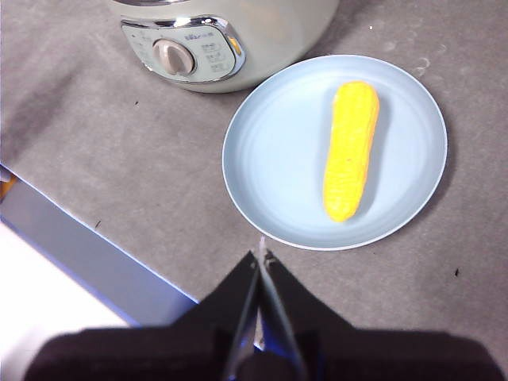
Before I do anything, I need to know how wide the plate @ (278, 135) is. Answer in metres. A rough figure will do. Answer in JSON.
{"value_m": 0.20}
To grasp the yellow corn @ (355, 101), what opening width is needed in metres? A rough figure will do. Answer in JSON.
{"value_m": 0.03}
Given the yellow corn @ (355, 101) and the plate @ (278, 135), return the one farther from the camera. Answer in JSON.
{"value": "plate"}
